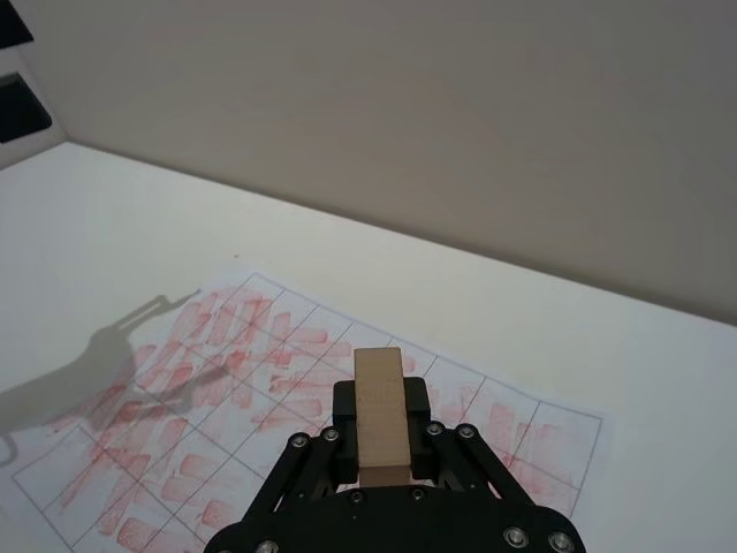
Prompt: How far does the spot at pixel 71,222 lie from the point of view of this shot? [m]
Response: Somewhere near 0.464 meters.

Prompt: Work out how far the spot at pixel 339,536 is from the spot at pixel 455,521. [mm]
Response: The distance is about 26 millimeters.

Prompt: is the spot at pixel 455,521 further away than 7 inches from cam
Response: No

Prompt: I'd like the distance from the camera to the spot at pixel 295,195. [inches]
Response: Looks like 17.2 inches.

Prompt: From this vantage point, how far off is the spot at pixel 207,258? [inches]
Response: 15.4 inches.

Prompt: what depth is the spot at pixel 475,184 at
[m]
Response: Approximately 0.325 meters.

